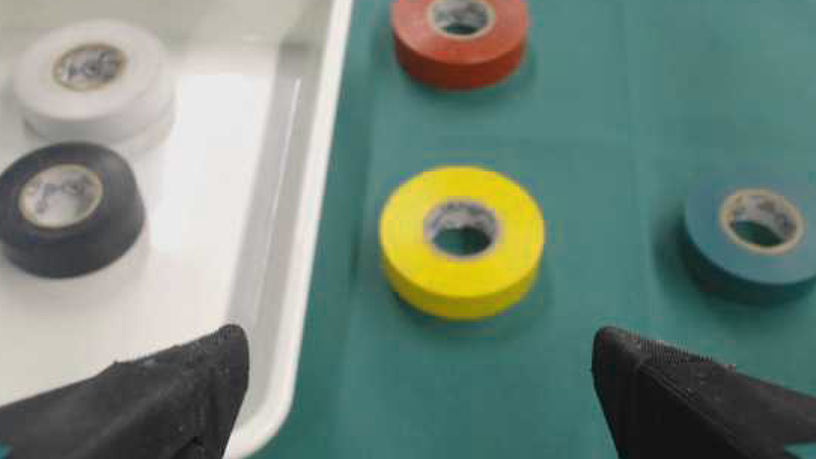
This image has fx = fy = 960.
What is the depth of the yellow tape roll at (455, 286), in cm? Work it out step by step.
Physical size ≈ 7.3 cm
Opposite edges: (381, 243), (542, 243)
Apparent size = 542 - 381 = 161 px
Distance from the camera = focal length * physical size / apparent size = 960 * 7.3 / 161 = 43.5 cm
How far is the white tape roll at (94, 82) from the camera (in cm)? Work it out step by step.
Physical size ≈ 7.5 cm
Opposite edges: (20, 102), (168, 65)
Apparent size = sqrt((168 - 20)^2 + (102 - 65)^2) = 153 px
Distance from the camera = focal length * physical size / apparent size = 960 * 7.5 / 153 = 47.1 cm
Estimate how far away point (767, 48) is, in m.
0.534
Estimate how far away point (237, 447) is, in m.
0.349
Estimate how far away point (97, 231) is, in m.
0.431
